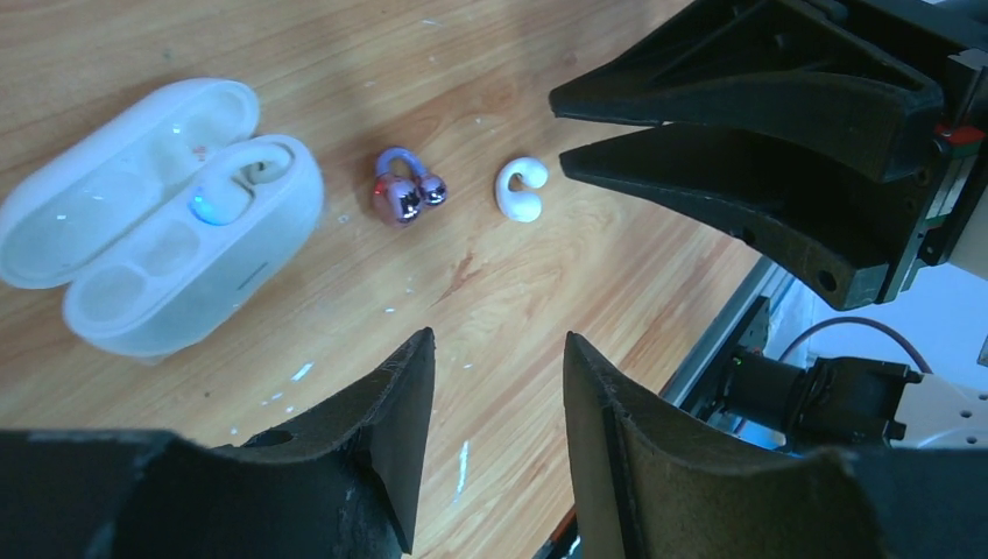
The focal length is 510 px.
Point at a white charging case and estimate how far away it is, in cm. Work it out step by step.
Pixel: (104, 233)
Edges: (63, 308), (257, 125)
Size in pixels = √((257 − 63)² + (308 − 125)²) = 267 px
Real size ≈ 6.2 cm
Distance = focal length × real size ÷ size in pixels = 510 × 6.2 ÷ 267 = 11.8 cm
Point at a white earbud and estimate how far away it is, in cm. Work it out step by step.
Pixel: (520, 204)
Edges: (513, 219), (526, 157)
Size in pixels = √((526 − 513)² + (219 − 157)²) = 63 px
Real size ≈ 2.7 cm
Distance = focal length × real size ÷ size in pixels = 510 × 2.7 ÷ 63 = 21.9 cm
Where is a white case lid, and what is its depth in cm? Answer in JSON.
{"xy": [84, 198], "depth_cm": 11.1}
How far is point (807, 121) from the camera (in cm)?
13.7
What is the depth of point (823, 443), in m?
0.400
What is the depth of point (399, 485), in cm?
9.3
